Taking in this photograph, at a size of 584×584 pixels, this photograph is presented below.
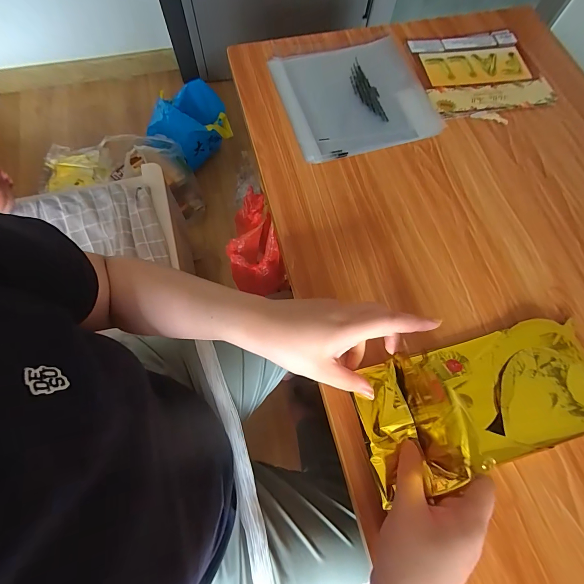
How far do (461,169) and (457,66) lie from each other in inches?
7.58

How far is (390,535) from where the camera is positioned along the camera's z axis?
236mm

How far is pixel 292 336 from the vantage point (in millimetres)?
273

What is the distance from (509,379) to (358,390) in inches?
6.80

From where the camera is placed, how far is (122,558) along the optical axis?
0.664 feet

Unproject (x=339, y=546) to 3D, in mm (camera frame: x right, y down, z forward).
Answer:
(70, 375, 457)

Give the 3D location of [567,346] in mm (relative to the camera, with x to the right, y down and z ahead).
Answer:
(303, 60, 341)

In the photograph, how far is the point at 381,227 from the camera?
391mm

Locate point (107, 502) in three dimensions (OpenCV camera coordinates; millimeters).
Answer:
(-123, 141, 207)

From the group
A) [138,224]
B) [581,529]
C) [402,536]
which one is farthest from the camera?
[138,224]

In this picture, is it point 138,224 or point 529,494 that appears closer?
point 529,494

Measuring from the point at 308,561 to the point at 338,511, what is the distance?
0.255 ft

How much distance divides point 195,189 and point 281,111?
84.6 cm

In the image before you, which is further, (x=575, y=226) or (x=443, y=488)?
(x=575, y=226)

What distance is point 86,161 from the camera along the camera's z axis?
1.27 m

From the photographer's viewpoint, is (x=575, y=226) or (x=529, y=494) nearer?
(x=529, y=494)

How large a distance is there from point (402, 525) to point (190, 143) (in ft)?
4.39

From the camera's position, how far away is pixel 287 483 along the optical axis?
53.4 centimetres

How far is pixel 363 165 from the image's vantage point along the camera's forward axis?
16.69 inches

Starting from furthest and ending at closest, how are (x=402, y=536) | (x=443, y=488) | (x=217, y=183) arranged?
1. (x=217, y=183)
2. (x=443, y=488)
3. (x=402, y=536)

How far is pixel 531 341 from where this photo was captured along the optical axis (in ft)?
1.12

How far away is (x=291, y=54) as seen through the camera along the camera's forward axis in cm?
49.2

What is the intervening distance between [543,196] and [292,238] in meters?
0.34
